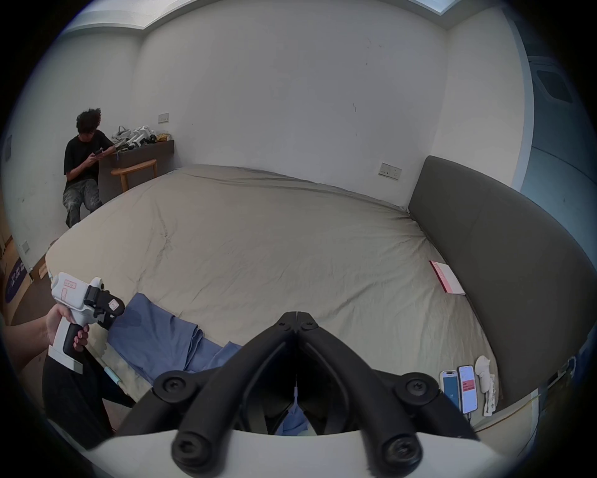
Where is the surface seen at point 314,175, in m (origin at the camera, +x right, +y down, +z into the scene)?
(0.126, -0.501, 1.336)

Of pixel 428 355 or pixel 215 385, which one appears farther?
pixel 428 355

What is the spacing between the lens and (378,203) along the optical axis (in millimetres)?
1227

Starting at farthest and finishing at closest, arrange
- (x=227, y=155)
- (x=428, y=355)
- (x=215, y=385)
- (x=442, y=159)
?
(x=227, y=155) > (x=442, y=159) > (x=428, y=355) > (x=215, y=385)

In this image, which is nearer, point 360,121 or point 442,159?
point 442,159

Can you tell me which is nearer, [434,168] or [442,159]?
[442,159]

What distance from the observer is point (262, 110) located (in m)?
1.105

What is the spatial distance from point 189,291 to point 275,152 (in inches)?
47.89

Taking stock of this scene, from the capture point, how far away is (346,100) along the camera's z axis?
0.982 metres

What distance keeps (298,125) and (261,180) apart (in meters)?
0.504

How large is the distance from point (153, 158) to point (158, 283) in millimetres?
1466

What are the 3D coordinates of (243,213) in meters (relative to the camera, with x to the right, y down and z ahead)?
(-0.247, -0.116, 0.768)

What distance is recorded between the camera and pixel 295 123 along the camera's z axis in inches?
44.75

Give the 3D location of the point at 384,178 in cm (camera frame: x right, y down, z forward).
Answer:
(68.3, -48.2, 123.9)

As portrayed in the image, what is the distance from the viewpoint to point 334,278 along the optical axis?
53.2cm

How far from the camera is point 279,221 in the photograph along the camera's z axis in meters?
0.765

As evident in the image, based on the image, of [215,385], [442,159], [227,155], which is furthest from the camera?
[227,155]

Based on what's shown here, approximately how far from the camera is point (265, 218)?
2.509 feet

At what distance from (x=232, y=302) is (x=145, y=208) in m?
0.739

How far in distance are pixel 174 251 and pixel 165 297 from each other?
7.40 inches

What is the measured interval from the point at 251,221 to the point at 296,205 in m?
0.297

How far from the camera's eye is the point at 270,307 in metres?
0.414

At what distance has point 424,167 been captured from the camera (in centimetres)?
106.2
